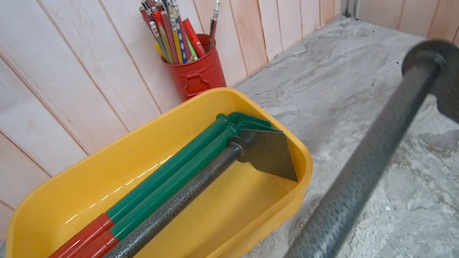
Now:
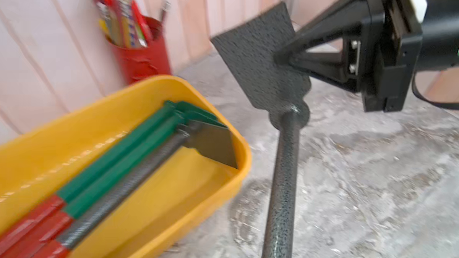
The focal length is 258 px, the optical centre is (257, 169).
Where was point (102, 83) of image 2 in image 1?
[162, 106]
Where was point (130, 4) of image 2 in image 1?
[179, 18]
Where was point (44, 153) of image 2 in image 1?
[105, 174]
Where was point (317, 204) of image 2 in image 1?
[409, 225]
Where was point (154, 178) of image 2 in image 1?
[207, 196]
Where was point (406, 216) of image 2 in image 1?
out of view
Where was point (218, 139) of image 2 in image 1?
[274, 149]
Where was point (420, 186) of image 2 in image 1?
out of view
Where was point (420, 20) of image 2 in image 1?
out of view
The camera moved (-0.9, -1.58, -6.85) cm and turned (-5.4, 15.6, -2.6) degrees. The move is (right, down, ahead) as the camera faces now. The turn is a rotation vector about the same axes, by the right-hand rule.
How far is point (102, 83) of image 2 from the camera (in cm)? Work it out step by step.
Same point in image 1: (162, 106)
Lens distortion: small, but non-square pixels can throw off triangulation
Estimated depth ≈ 48.6 cm
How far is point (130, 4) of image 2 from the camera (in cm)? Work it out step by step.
Same point in image 1: (179, 18)
Lens distortion: small, but non-square pixels can throw off triangulation
Estimated depth ≈ 37.7 cm
